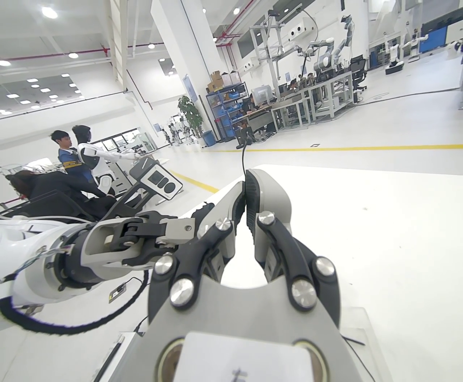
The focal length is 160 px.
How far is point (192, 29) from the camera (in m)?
4.045
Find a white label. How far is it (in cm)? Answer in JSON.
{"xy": [208, 357], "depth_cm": 4.3}
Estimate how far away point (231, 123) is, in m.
4.809
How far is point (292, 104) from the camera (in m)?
3.762
